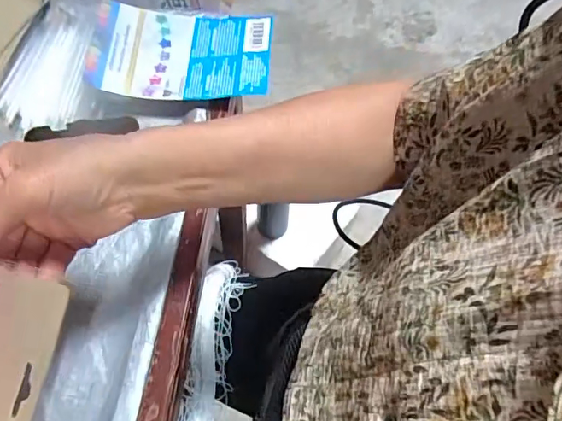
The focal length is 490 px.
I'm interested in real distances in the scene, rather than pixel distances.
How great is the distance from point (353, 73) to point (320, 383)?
52.07 inches

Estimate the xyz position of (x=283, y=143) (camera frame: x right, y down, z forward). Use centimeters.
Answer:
(0.1, -4.7, 35.3)

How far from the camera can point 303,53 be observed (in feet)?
5.171

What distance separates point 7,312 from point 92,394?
5.51 inches

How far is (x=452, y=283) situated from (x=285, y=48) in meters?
1.425

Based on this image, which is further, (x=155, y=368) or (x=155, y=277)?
(x=155, y=277)

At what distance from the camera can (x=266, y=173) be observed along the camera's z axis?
0.356m

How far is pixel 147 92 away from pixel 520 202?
1.190 feet

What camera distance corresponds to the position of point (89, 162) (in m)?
0.292

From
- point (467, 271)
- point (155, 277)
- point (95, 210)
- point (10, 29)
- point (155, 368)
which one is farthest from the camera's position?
point (10, 29)

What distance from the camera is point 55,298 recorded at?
0.244m

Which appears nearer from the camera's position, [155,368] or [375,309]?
[375,309]

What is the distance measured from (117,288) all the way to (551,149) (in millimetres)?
325

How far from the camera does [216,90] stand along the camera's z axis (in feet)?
1.606

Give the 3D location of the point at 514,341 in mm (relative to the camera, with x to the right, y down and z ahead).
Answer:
(101, 57, 216)

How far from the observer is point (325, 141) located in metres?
0.370

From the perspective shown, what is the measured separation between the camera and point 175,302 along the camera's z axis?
0.392 metres

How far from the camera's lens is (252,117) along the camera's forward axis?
35.3 centimetres

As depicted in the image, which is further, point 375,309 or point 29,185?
point 375,309

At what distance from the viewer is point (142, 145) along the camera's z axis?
30.6 cm

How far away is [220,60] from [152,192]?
23.9 cm

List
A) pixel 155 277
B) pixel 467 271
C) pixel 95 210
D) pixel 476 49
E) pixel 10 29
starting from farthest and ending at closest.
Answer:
pixel 476 49 > pixel 10 29 > pixel 155 277 > pixel 95 210 > pixel 467 271

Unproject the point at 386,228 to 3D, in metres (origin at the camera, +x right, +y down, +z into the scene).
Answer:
(0.083, 0.015, 0.395)
